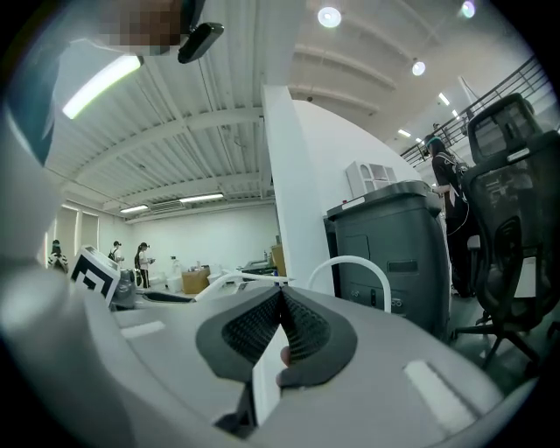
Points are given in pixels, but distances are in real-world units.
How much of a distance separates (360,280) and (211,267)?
413.4 centimetres

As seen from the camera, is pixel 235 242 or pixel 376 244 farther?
pixel 235 242

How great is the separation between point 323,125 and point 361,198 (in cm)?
224.8

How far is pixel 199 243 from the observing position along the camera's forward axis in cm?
366.9

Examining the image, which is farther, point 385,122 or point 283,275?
point 385,122

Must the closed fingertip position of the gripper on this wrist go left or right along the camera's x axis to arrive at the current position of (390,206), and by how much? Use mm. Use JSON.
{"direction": "right", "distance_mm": 442}

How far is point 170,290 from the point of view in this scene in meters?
2.889

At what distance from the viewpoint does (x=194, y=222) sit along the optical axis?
12.208ft

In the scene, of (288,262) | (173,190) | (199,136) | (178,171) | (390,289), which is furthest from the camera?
(173,190)

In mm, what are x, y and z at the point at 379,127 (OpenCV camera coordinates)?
(3751, -3664, 3799)

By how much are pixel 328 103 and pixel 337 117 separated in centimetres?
260.8

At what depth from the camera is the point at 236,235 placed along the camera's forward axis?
12.785 ft

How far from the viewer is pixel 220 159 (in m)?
2.260

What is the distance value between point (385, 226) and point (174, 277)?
4.704 m

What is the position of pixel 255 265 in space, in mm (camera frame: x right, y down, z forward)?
(-443, 730, 2094)

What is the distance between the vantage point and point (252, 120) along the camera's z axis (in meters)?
1.356

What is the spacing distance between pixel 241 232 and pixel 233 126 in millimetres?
2946

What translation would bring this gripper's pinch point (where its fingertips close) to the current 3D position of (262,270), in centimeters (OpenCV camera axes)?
(-27.8, 62.7, 163.3)

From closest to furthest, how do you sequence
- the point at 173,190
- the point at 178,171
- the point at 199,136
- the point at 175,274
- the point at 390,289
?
the point at 390,289
the point at 199,136
the point at 178,171
the point at 173,190
the point at 175,274

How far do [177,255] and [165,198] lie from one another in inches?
72.07

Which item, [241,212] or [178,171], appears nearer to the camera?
[178,171]

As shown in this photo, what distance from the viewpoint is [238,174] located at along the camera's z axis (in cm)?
288.5

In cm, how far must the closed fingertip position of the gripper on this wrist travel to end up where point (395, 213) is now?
56.1

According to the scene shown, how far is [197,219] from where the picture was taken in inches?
147.59

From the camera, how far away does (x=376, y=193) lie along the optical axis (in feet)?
1.446

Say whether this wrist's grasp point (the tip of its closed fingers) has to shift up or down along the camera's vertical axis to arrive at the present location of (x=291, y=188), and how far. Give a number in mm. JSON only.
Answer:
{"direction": "up", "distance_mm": 245}

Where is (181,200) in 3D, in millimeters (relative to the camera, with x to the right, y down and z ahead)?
(-2533, -516, 2817)
